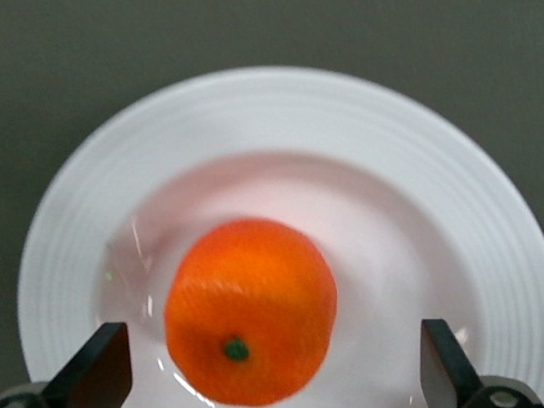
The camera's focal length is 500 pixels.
When you look at this photo, can you tell me which of the two, the plate at pixel (423, 229) or the orange at pixel (251, 297), is positioned farther away from the camera that took it?
Answer:
plate
Tell me the width of the orange at pixel (251, 297) in the real world. Give it in millimeters. Roughly is fine. Leave out the unit.
Answer:
61
